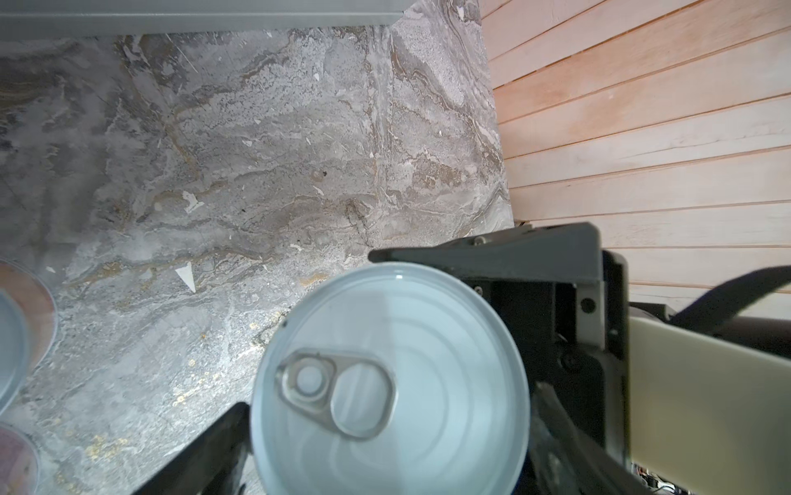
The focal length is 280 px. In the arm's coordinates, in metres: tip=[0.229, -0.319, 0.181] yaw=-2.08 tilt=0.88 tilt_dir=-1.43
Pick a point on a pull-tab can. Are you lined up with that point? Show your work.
Pull-tab can: at (389, 381)
Going straight down, the gripper lands at: (385, 416)
Error right in the picture ≈ -0.011 m
Error up in the picture ≈ 0.018 m
Picture right, in the arm's axes = (cos(yaw), sin(yaw)) = (cos(-2.08), sin(-2.08)) = (-0.487, -0.873)
Picture up, in the arm's axes = (-sin(yaw), cos(yaw)) = (0.873, -0.487)
Move = error right × picture right + error up × picture up = -0.011 × (-0.487, -0.873) + 0.018 × (0.873, -0.487) = (0.021, 0.001) m
Target = tip + move = (0.229, -0.319) + (0.021, 0.001) = (0.250, -0.318) m
Distance to move = √(0.021² + 0.001²) = 0.021 m
Lined up (within 0.02 m)? 0.021 ≥ 0.02, so no
